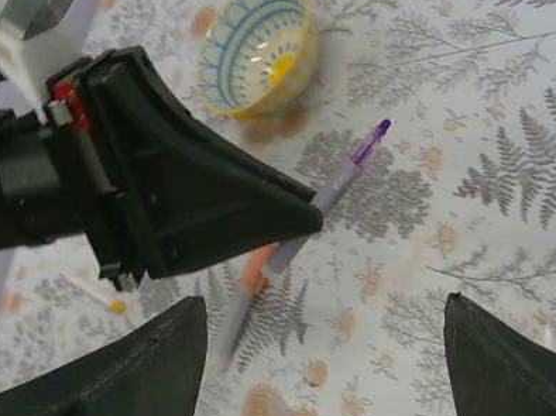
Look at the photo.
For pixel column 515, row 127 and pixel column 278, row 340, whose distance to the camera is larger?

Pixel column 278, row 340.

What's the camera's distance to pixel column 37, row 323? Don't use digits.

Sixty-five centimetres.

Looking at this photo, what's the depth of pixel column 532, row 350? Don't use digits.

Ten centimetres.

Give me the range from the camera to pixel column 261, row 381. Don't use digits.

Forty-two centimetres.

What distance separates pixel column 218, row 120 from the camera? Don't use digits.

Fifty-five centimetres.

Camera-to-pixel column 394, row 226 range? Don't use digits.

Thirty-nine centimetres.

